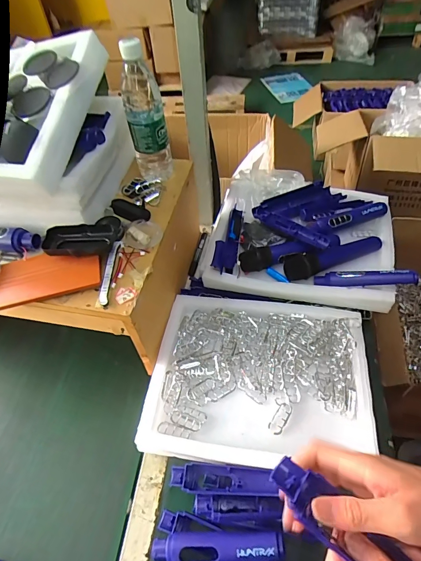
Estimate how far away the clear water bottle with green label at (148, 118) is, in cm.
59.8
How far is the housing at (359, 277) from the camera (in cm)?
63.3
